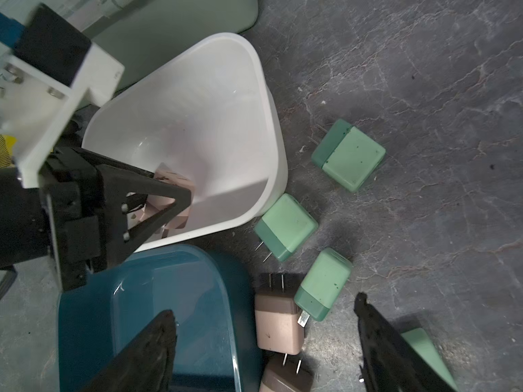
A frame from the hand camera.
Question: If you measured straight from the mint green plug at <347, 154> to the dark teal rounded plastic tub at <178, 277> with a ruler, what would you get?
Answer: 9.3 inches

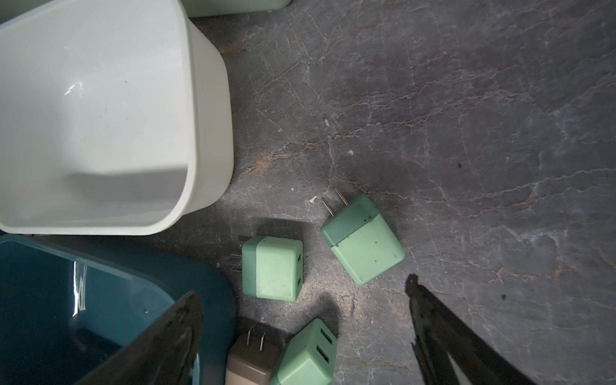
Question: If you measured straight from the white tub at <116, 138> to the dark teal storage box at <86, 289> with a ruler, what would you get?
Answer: 7.0 inches

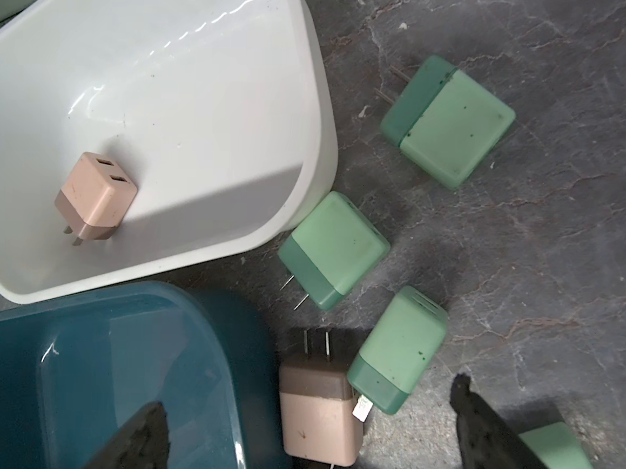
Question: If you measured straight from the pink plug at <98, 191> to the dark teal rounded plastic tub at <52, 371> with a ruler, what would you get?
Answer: 6.4 inches

